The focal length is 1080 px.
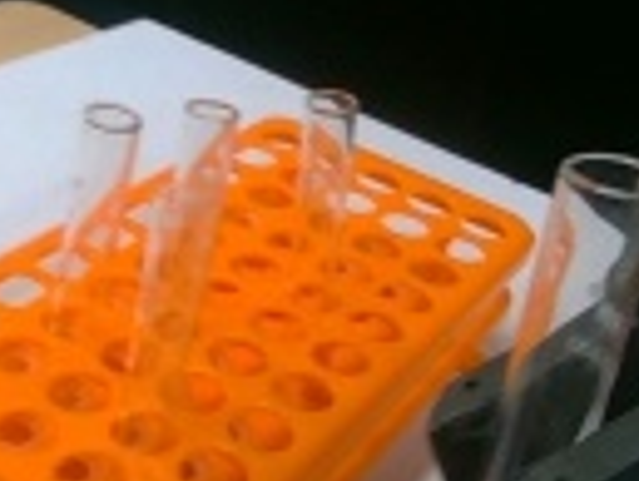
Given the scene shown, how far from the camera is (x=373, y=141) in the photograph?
553 millimetres

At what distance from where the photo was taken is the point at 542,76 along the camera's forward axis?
1.180 meters

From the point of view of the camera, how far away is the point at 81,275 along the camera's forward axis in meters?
0.328

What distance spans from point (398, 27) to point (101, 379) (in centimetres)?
103.6

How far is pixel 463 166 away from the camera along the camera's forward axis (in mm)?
549

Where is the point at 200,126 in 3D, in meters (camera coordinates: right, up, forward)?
(-0.033, 0.030, 0.288)

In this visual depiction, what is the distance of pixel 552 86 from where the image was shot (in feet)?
3.866

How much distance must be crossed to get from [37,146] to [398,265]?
204 millimetres

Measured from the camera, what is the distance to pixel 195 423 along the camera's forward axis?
28.2cm

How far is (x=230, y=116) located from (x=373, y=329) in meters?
0.092

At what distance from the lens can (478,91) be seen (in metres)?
1.234

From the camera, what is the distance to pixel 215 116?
0.290m

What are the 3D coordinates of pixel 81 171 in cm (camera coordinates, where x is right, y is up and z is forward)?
(-6.3, 1.8, 28.0)

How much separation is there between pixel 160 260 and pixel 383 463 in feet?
0.450
